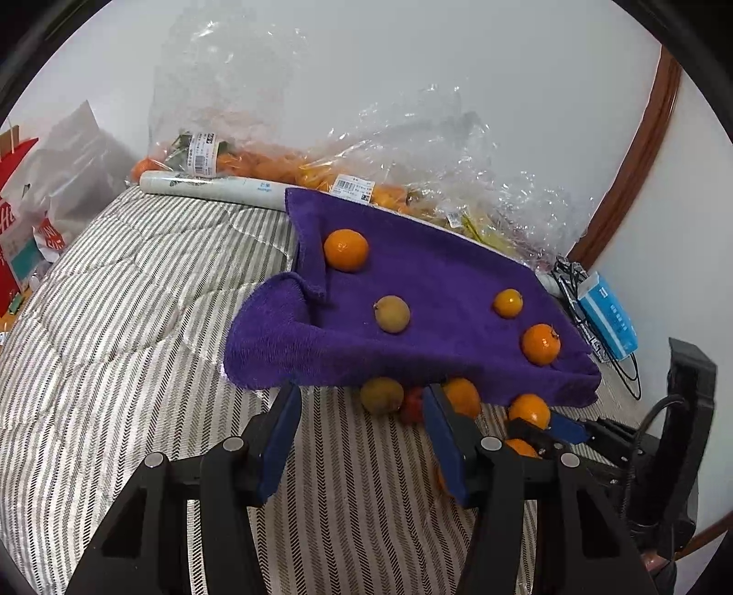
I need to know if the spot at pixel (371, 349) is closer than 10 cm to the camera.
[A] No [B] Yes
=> A
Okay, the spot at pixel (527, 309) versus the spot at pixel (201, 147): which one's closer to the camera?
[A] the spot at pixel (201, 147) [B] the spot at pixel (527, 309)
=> A
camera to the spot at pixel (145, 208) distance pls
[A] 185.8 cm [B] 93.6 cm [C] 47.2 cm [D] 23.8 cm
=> D
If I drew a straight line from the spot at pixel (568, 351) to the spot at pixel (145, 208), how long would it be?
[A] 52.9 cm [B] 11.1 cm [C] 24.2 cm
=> A
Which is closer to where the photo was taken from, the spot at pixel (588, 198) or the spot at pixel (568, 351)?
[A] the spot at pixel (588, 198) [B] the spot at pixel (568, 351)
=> B
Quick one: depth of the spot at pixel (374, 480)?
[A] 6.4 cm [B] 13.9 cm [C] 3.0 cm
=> B
